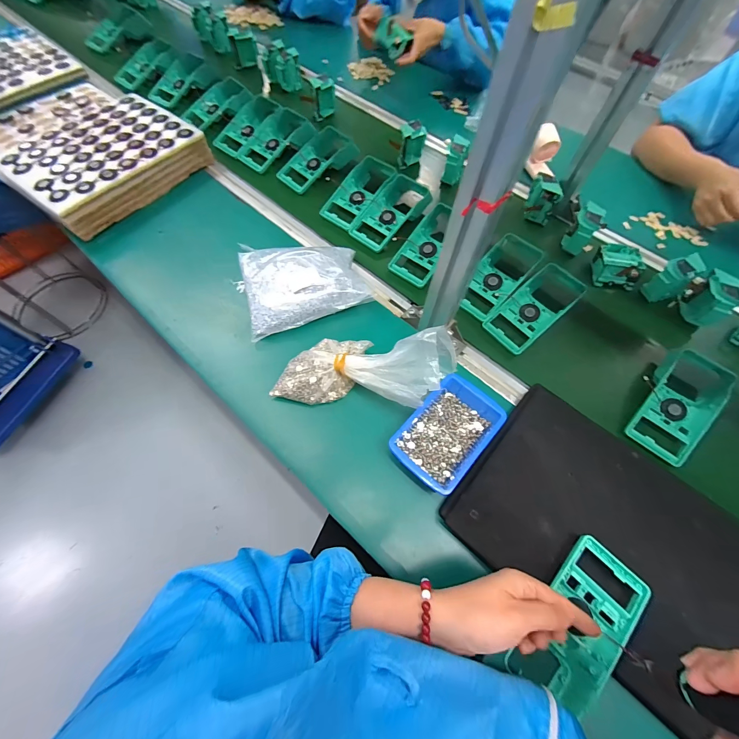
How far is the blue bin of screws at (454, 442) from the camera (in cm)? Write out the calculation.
Edges: (480, 390), (413, 475)
Physical size ≈ 15.3 cm
Apparent size = √((480 - 413)² + (475 - 390)²) = 108 px
Focal length ≈ 320 px
Depth = focal length × physical size / apparent size = 320 × 15.3 / 108 = 45.3 cm
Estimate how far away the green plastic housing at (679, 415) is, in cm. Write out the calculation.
Edges: (709, 359), (649, 452)
Physical size ≈ 17.2 cm
Apparent size = √((709 - 649)² + (452 - 359)²) = 111 px
Depth = focal length × physical size / apparent size = 320 × 17.2 / 111 = 49.6 cm
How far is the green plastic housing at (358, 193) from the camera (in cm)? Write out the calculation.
Edges: (383, 161), (331, 223)
Physical size ≈ 16.7 cm
Apparent size = √((383 - 331)² + (223 - 161)²) = 81 px
Depth = focal length × physical size / apparent size = 320 × 16.7 / 81 = 66.0 cm
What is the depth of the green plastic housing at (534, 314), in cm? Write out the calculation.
Edges: (497, 341), (571, 275)
Physical size ≈ 17.5 cm
Apparent size = √((571 - 497)² + (341 - 275)²) = 99 px
Depth = focal length × physical size / apparent size = 320 × 17.5 / 99 = 56.6 cm
